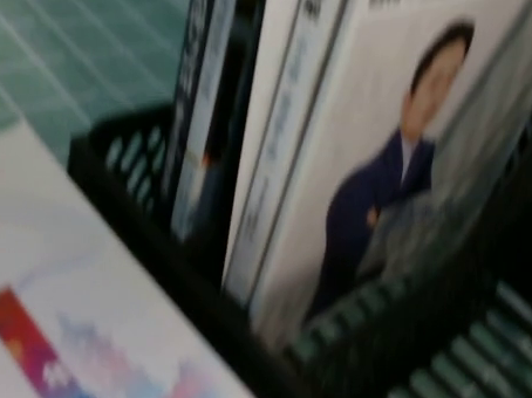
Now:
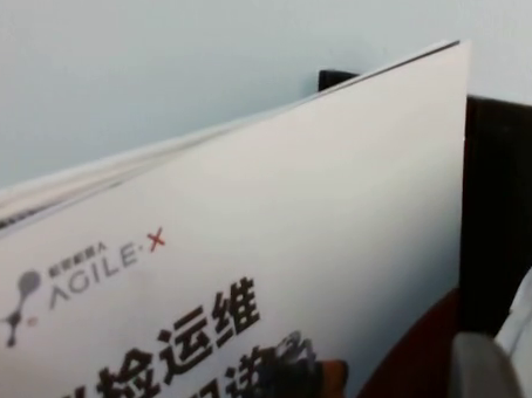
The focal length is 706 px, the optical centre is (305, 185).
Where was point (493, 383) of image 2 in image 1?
on the gripper
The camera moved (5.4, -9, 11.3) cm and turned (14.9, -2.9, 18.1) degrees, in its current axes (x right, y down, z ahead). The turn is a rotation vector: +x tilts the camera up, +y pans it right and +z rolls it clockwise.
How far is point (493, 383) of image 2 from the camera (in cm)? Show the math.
Match in image 1: it moves with the camera, so can't triangulate
Depth ≈ 9.4 cm
